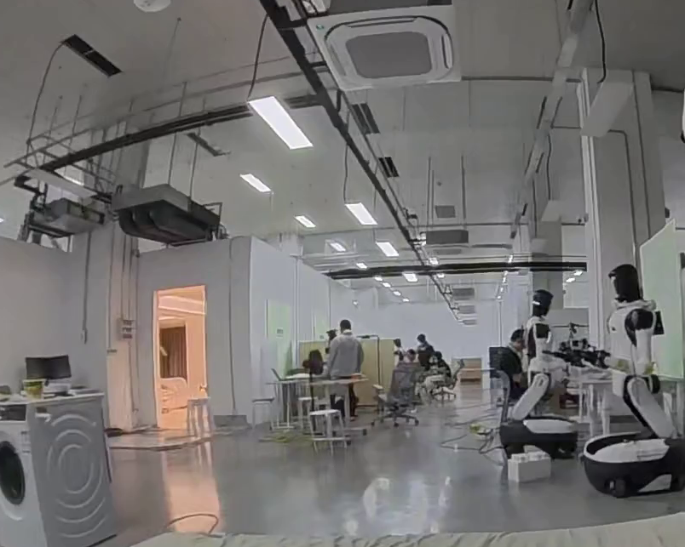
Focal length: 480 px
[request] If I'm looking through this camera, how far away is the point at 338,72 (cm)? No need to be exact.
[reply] 388 centimeters
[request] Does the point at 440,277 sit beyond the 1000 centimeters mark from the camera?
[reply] no
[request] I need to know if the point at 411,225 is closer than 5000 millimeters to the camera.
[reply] no
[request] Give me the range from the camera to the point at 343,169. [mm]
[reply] 8216 millimeters
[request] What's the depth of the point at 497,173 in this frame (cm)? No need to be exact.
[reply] 840 centimeters
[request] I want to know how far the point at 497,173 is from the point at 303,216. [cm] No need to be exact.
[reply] 350 centimeters
